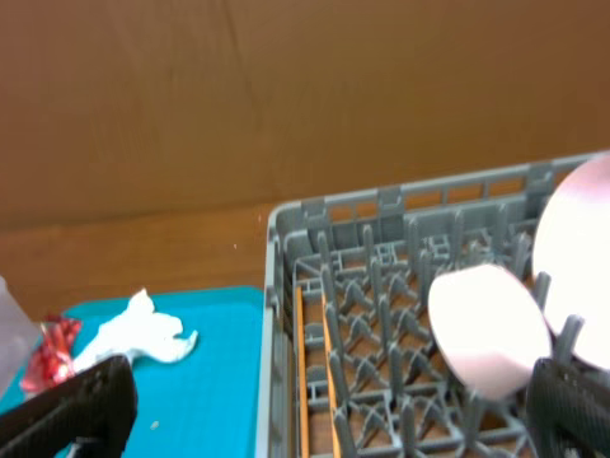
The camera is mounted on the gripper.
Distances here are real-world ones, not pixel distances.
distance the spot at pixel (437, 98) and the spot at pixel (534, 388)
Reply in plain English.

Straight-line distance, the spot at pixel (437, 98) to the spot at pixel (534, 388): 54.4 centimetres.

Which has the larger depth value, the spot at pixel (437, 98) or the spot at pixel (488, 269)? Use a full sentence.

Measured from the camera, the farther of the spot at pixel (437, 98) and the spot at pixel (488, 269) is the spot at pixel (437, 98).

i need the depth for the spot at pixel (247, 381)
Use a full sentence.

The estimated depth of the spot at pixel (247, 381) from the camera is 44.7 centimetres.

depth of the spot at pixel (270, 267)
Use a full sentence.

The spot at pixel (270, 267) appears at a camera distance of 43.2 centimetres.

For this image, determine the depth of the spot at pixel (362, 89). Tell me briefly.

The spot at pixel (362, 89) sits 56.8 centimetres from the camera.

how far apart the spot at pixel (247, 381) and the spot at pixel (270, 267)
Use a full sentence.

A string stretched from the spot at pixel (247, 381) to the spot at pixel (270, 267) would measure 12.6 centimetres.

Which has the larger depth value, the spot at pixel (376, 148) or the spot at pixel (534, 388)? Use a full sentence.

Seen from the camera, of the spot at pixel (376, 148) and the spot at pixel (534, 388) the further one is the spot at pixel (376, 148).

